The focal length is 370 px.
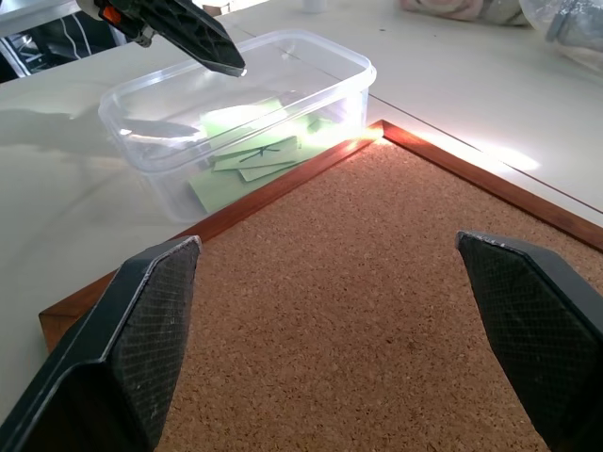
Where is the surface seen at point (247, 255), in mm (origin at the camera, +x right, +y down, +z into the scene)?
(-32, 20, 239)

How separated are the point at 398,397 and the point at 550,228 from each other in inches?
5.81

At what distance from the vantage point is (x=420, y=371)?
0.175m

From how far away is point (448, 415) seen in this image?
160 mm

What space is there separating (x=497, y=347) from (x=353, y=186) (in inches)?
7.91

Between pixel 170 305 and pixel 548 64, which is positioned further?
pixel 548 64

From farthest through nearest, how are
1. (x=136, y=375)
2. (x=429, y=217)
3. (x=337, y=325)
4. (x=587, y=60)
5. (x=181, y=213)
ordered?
(x=587, y=60) > (x=181, y=213) > (x=429, y=217) > (x=337, y=325) > (x=136, y=375)

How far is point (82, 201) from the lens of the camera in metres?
0.305

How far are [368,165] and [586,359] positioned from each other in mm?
244

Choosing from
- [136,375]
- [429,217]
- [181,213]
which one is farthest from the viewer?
[181,213]

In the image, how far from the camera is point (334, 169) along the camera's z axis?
292mm

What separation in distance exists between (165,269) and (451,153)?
0.281 metres

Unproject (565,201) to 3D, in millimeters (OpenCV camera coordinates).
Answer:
(182, -16, 248)

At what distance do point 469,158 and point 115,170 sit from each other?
30.1 cm

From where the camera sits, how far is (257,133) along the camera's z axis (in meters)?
0.254

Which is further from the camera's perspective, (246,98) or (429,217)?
(246,98)

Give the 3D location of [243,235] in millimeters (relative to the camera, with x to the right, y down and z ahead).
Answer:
(-36, 8, 251)

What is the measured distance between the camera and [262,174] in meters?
0.292

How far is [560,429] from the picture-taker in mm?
64

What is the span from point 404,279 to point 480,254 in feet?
0.422

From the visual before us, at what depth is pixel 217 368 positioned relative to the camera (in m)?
0.187

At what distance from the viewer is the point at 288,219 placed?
0.847ft

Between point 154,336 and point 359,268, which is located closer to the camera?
point 154,336
